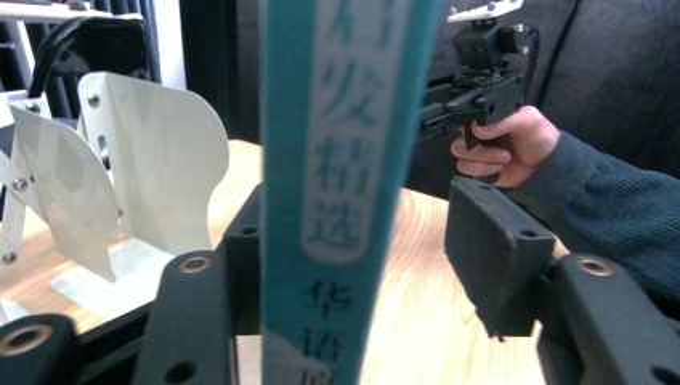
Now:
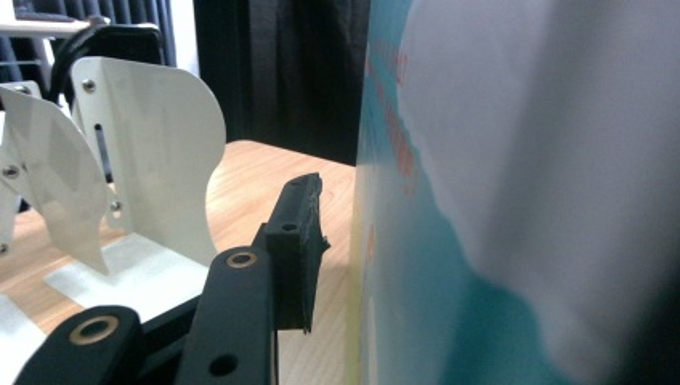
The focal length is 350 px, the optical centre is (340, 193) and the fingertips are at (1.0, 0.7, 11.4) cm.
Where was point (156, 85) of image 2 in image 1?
[157, 100]
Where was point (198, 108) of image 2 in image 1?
[198, 122]
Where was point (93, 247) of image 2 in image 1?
[98, 254]
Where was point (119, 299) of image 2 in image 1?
[122, 302]
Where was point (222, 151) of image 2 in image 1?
[226, 168]
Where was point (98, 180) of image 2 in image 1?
[102, 190]
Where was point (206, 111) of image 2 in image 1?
[207, 127]
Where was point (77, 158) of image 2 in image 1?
[83, 170]
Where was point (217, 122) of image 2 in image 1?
[219, 139]
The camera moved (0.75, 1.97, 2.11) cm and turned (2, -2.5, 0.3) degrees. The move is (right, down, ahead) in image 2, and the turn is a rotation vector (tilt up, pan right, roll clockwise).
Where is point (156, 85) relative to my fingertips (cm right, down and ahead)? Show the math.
Match in image 1: (157, 100)
Lens distortion: small
With the camera's turn undone = (157, 100) rotated by (-2, 2.5, -0.3) degrees = (177, 116)
Disparity in y = 116 - 85 = 31 px
Pixels from centre = 116 - 193 = -77 px
Depth = (focal length · move down - pixels from centre · move ahead) / disparity = (350 · 1.97 - (-77) · 2.11) / 31 = (689.5 - (-162.47)) / 31 = 851.97 / 31 = 27.5 cm
Right of the camera = (x - centre x) · depth / focal length = (156 - 340) · 27.5 / 350 = -14.5 cm
Down from the camera = (y - centre y) · depth / focal length = (85 - 193) · 27.5 / 350 = -8.5 cm
Offset = (right, down, depth) - fingertips = (-14.5, -8.5, 27.5) - (1.0, 0.7, 11.4) = (-15.5, -9.2, 16.1) cm
Between the fingers? no
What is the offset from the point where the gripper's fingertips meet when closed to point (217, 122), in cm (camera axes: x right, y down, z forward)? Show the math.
Match in image 1: (219, 139)
Lens distortion: small
With the camera's turn undone = (219, 139) rotated by (-2, 2.5, -0.3) degrees = (236, 153)
Disparity in y = 153 - 122 = 31 px
Pixels from centre = 153 - 193 = -40 px
Depth = (focal length · move down - pixels from centre · move ahead) / disparity = (350 · 1.97 - (-40) · 2.11) / 31 = (689.5 - (-84.4)) / 31 = 773.9 / 31 = 25.0 cm
Right of the camera = (x - centre x) · depth / focal length = (217 - 340) · 25.0 / 350 = -8.8 cm
Down from the camera = (y - centre y) · depth / focal length = (122 - 193) · 25.0 / 350 = -5.1 cm
Offset = (right, down, depth) - fingertips = (-8.8, -5.1, 25.0) - (1.0, 0.7, 11.4) = (-9.8, -5.8, 13.6) cm
Between the fingers? no
